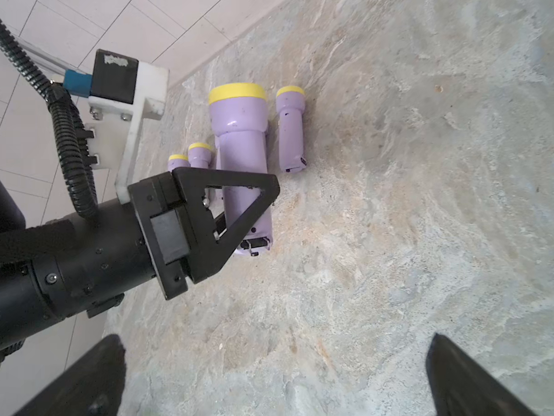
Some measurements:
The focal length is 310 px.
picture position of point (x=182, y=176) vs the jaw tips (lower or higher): Higher.
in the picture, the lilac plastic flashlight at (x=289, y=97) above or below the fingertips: Above.
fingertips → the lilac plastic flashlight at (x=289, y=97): 40 centimeters.
